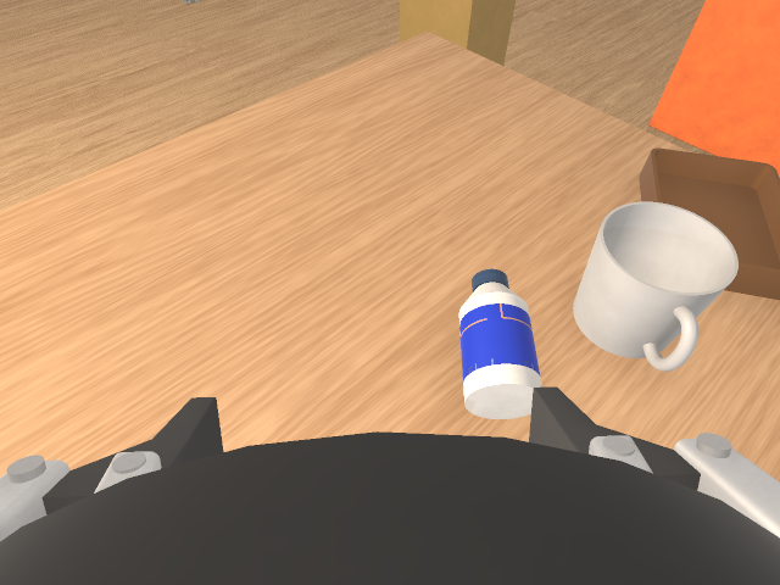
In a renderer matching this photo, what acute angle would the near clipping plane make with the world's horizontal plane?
39 deg.
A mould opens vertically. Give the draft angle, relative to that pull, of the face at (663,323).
4 deg.
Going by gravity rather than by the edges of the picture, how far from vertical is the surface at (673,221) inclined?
3 deg.
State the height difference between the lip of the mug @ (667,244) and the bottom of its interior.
9 cm.
